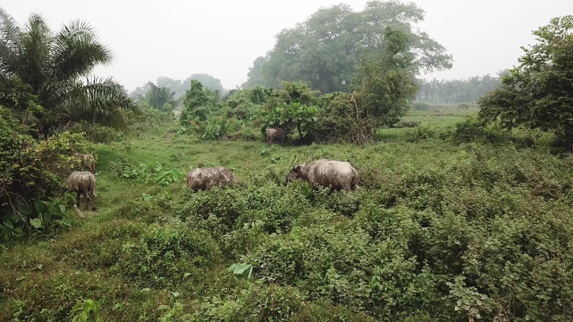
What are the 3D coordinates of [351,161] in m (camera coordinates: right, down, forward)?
(2.23, 0.01, 10.73)

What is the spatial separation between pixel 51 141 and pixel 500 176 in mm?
11036

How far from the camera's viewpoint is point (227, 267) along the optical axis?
18.0ft

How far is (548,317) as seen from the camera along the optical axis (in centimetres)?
337

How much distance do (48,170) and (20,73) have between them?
22.2ft

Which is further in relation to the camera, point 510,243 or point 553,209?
point 553,209

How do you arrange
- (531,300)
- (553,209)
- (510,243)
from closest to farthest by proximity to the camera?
(531,300)
(510,243)
(553,209)

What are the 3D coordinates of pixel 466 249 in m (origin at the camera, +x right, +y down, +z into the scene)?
(2.64, 1.31, 4.61)

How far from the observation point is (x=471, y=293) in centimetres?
368

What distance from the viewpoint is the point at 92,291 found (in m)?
4.57

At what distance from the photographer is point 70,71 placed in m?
12.2

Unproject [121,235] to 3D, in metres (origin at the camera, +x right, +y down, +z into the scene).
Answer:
(-3.32, 1.50, 6.33)

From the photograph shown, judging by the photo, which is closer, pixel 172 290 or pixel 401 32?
pixel 172 290

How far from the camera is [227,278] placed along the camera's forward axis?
16.6 ft

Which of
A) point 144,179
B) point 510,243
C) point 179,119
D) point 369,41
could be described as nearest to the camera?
point 510,243

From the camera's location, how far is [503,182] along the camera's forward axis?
7656mm

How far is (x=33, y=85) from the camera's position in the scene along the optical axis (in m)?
11.5

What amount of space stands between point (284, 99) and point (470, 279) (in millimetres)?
16603

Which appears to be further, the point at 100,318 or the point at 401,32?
the point at 401,32

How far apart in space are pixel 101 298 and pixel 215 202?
3137mm

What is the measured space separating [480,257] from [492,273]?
0.25m

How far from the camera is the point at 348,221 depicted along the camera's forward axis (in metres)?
6.34

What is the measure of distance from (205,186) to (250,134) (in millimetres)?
11981
